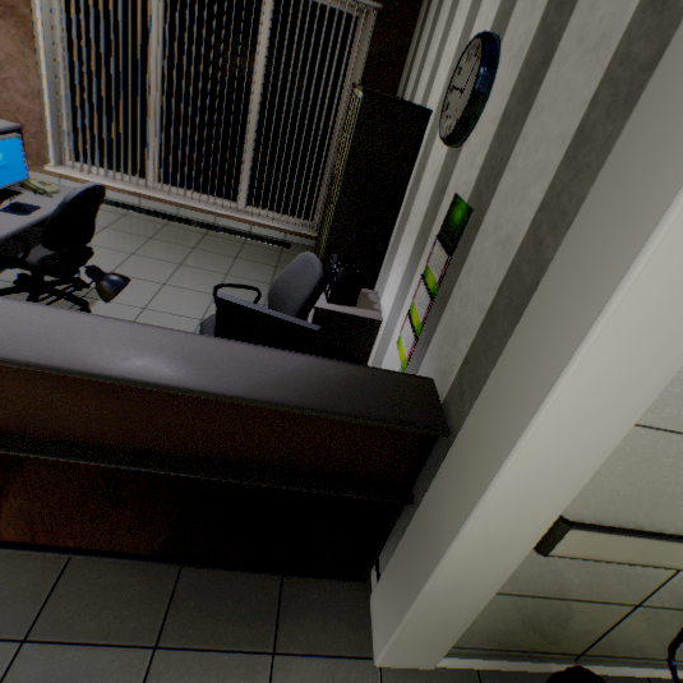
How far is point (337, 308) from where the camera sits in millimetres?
3237

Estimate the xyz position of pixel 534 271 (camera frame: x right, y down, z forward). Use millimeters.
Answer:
(640, -235, 1300)

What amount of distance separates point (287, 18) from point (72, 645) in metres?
5.84

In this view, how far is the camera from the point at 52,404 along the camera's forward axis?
1581mm

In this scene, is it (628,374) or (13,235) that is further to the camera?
(13,235)

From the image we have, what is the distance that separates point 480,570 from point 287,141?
17.8 ft

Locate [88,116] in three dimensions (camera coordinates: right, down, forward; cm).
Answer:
(-310, -279, 507)

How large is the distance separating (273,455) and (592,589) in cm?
145

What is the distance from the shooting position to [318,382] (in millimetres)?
1652

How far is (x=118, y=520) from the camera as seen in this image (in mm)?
1974

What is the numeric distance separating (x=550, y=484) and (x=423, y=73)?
3733 mm

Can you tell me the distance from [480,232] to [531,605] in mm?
1628

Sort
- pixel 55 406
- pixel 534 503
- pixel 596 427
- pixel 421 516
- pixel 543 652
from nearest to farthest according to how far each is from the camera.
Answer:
pixel 596 427, pixel 534 503, pixel 55 406, pixel 421 516, pixel 543 652

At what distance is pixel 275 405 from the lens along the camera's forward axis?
1.50 meters

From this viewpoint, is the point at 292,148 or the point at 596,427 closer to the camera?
the point at 596,427

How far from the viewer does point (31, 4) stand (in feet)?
14.7

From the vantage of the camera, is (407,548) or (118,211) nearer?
(407,548)

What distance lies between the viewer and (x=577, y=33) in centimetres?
128

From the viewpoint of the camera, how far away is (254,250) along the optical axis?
5412 millimetres

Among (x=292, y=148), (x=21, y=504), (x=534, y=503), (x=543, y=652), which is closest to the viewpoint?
(x=534, y=503)

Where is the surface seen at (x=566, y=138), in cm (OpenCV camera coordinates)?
(73, -66, 125)

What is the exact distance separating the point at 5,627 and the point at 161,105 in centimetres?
546

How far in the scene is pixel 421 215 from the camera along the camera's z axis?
2.74 metres
